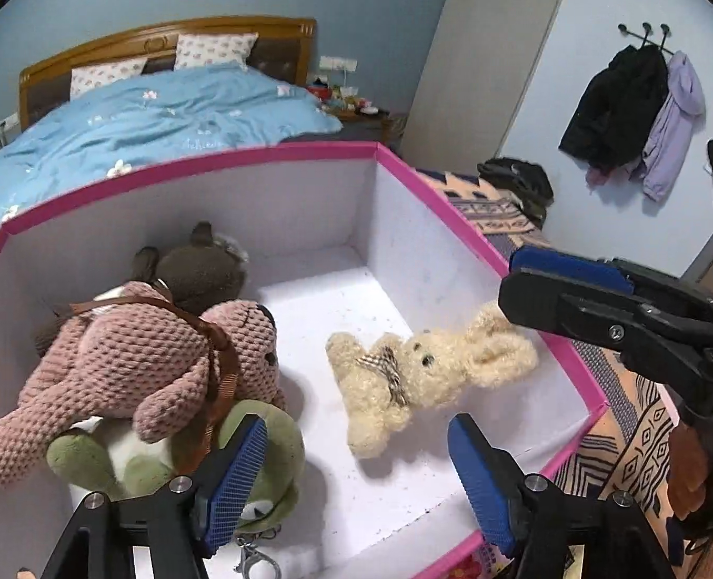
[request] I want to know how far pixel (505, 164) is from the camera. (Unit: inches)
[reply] 53
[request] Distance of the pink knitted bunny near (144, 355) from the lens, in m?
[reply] 0.11
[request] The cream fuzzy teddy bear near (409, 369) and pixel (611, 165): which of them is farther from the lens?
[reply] pixel (611, 165)
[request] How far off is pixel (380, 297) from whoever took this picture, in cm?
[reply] 27
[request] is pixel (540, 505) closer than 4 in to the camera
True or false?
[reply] true
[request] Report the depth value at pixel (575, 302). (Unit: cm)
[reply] 7
